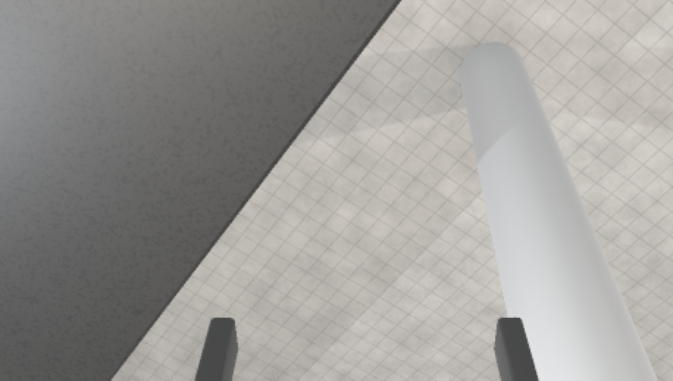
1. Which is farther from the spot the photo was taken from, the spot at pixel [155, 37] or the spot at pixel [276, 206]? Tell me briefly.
Farther: the spot at pixel [276, 206]
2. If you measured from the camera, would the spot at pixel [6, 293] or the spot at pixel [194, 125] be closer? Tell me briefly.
The spot at pixel [194, 125] is nearer the lens.
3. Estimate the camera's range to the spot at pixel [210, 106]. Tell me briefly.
265 millimeters or so.
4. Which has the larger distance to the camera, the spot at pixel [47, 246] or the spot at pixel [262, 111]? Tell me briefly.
The spot at pixel [47, 246] is the more distant one.
